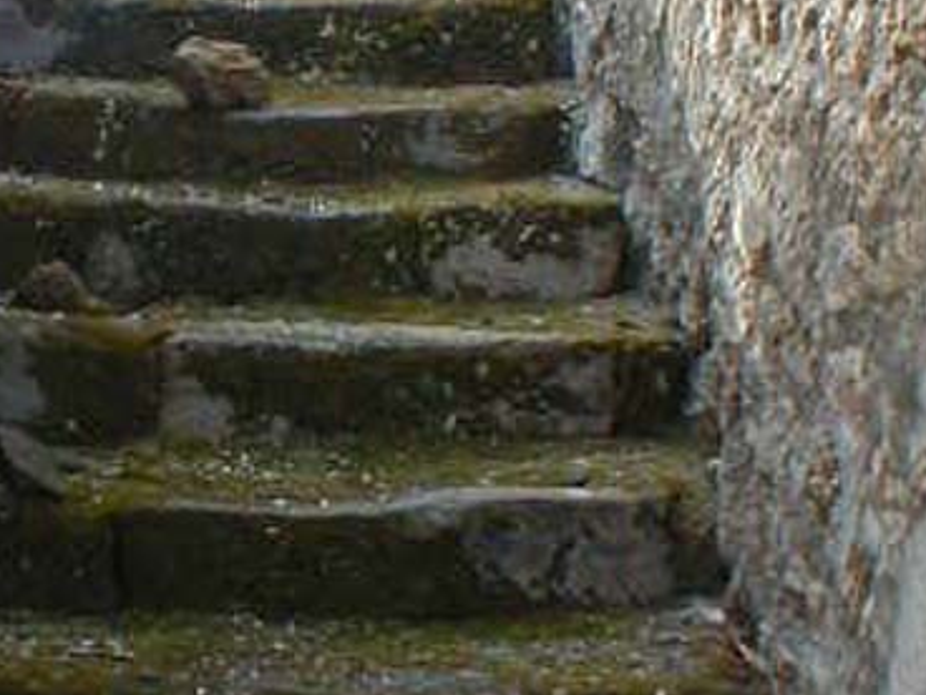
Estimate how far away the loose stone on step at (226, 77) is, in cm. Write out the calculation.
Opposite edges: (171, 74), (270, 74)
Physical span ≈ 18.8 cm
Span in the image = 270 - 171 = 99 px
Focal length ≈ 2380 px
Depth = focal length × physical span / span in the image = 2380 × 18.8 / 99 = 452.0 cm
